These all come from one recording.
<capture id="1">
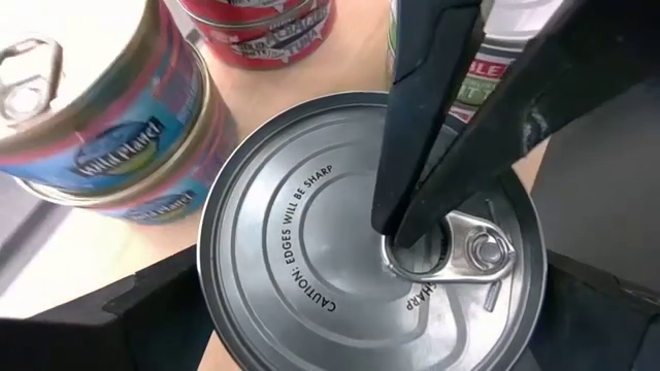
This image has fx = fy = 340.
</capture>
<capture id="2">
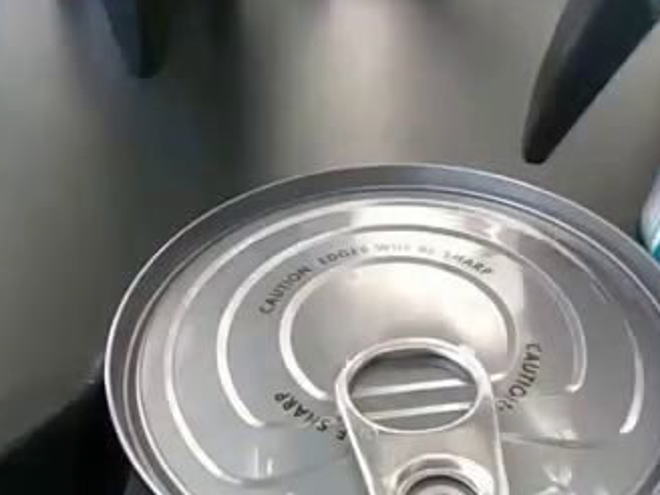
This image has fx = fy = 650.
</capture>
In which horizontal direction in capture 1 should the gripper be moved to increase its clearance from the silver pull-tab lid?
right
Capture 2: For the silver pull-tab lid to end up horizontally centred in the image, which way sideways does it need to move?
left
